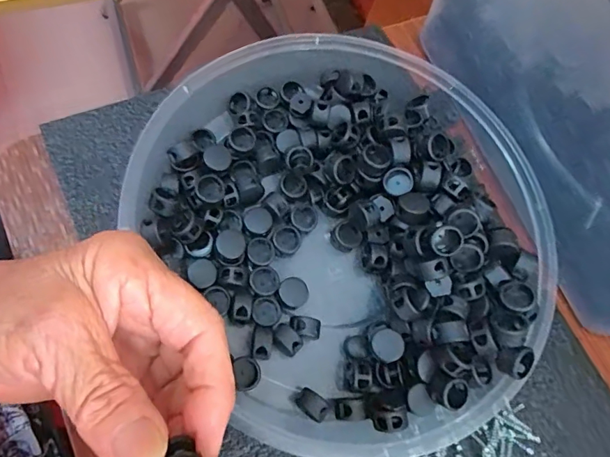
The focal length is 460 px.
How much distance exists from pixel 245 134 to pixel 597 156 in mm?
186

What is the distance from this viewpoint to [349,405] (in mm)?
247

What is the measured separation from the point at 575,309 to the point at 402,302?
0.447 feet

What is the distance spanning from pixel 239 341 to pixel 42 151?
169 mm

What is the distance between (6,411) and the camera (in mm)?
296

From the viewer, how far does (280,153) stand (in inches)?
11.39

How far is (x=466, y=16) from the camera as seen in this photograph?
310 millimetres

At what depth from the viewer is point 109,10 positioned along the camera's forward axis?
0.955 metres

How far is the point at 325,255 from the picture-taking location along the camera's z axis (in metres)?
0.285

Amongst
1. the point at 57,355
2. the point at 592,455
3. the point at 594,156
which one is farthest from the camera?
the point at 592,455

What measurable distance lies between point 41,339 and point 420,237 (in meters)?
0.187

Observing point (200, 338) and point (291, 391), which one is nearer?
point (200, 338)

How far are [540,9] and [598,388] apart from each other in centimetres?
21.9

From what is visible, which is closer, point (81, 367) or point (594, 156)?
point (81, 367)

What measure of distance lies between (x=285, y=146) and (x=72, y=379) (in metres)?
0.189

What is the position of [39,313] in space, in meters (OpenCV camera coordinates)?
(-0.087, 0.028, 0.142)

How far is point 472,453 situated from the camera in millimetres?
267

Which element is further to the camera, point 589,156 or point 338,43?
point 338,43

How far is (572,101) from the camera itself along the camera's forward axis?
0.845 feet

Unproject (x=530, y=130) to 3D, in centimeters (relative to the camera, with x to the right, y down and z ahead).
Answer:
(12.7, -5.7, 28.3)

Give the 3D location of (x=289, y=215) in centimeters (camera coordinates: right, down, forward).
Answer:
(-1.1, -0.8, 27.6)

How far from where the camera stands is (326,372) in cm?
26.8

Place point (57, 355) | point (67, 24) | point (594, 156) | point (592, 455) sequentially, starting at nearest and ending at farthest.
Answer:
1. point (57, 355)
2. point (594, 156)
3. point (592, 455)
4. point (67, 24)
